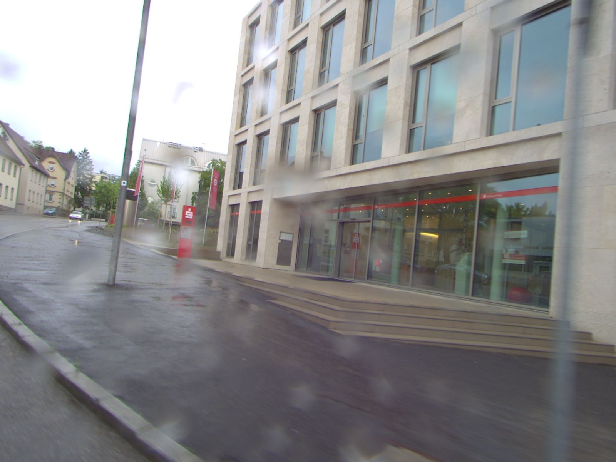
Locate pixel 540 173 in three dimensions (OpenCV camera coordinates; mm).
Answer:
(5809, -1396, 9905)

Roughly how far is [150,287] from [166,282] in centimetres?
112

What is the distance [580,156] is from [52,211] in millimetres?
84120

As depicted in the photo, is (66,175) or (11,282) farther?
(66,175)

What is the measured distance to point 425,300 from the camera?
31.4 ft

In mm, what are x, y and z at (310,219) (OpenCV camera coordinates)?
(133, -596, 20351)

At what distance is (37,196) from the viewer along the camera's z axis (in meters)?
60.2

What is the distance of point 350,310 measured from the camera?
6992 millimetres

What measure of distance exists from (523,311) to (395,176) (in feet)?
18.2

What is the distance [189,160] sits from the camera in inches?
2581

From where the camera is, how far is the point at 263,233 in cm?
1952

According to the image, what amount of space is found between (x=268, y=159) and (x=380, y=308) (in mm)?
13982

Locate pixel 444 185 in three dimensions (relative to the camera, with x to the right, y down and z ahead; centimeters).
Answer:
(430, -139, 1238)

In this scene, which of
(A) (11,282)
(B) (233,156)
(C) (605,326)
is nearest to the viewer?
(A) (11,282)

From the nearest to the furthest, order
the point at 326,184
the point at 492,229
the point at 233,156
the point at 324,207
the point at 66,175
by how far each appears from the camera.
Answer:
the point at 326,184, the point at 324,207, the point at 233,156, the point at 492,229, the point at 66,175

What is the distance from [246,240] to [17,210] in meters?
51.5

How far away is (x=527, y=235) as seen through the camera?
41.8m

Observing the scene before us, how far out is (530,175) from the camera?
10140 mm

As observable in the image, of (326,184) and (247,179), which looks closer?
(326,184)

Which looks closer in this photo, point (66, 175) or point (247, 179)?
point (247, 179)

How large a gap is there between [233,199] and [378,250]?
99.0 ft

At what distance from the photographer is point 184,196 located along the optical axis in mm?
63946

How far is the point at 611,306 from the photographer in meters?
7.83
